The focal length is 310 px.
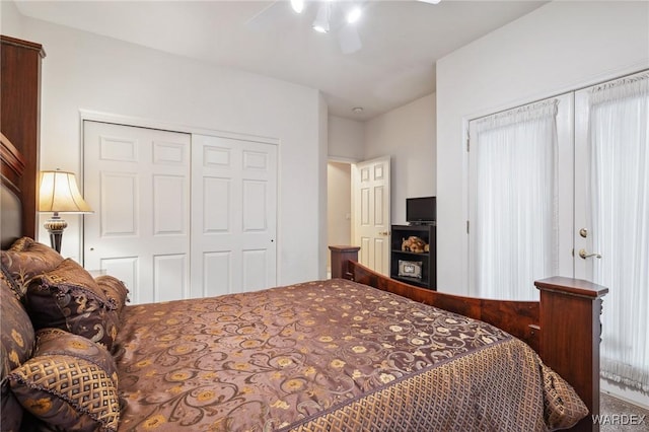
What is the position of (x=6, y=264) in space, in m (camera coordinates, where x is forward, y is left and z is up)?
(1.01, 1.04, -0.16)

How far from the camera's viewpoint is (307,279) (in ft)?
13.1

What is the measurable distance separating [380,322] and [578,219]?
1.87 meters

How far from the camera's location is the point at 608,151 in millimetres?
2111

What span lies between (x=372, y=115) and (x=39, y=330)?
4.90 meters

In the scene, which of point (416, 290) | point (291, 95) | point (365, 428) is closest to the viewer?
point (365, 428)

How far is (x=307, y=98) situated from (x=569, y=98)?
2.76 metres

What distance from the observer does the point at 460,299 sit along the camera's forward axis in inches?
63.5

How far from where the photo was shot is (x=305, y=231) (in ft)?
13.1

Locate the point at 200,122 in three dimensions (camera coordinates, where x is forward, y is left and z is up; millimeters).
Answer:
(3330, 1343, 1014)

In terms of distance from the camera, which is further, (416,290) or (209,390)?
(416,290)

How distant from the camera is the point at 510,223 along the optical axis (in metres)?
2.66

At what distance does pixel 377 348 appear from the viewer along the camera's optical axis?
112 centimetres

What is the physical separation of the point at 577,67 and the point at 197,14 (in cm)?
297

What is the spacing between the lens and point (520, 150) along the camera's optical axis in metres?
2.60

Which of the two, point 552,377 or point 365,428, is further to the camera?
point 552,377

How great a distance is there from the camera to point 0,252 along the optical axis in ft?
3.34

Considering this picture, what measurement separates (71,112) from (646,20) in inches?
171

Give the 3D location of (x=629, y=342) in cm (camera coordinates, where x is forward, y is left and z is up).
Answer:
(201, -199, -82)

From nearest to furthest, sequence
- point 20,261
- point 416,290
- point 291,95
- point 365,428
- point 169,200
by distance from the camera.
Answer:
point 365,428 < point 20,261 < point 416,290 < point 169,200 < point 291,95

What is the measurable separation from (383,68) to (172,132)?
7.87 feet

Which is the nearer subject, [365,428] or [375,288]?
[365,428]

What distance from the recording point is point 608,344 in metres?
2.09
